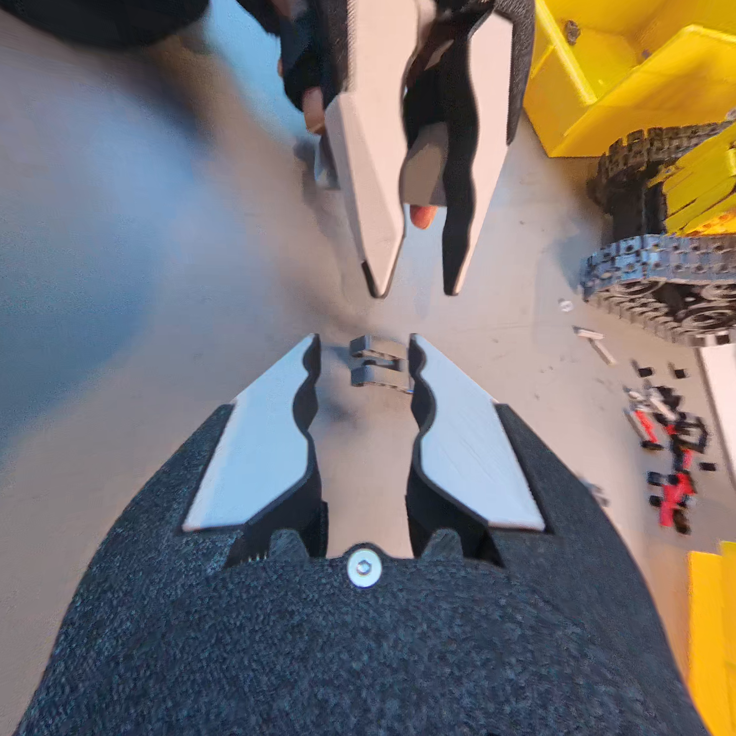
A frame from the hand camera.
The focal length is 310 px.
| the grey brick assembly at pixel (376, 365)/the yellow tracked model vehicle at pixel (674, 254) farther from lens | The yellow tracked model vehicle. |
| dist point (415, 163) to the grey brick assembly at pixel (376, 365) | 0.103 m. |
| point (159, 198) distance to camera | 0.170 m. |
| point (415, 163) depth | 0.155 m. |
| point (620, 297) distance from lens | 0.252 m. |
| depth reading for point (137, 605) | 0.050 m. |
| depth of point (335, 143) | 0.105 m. |
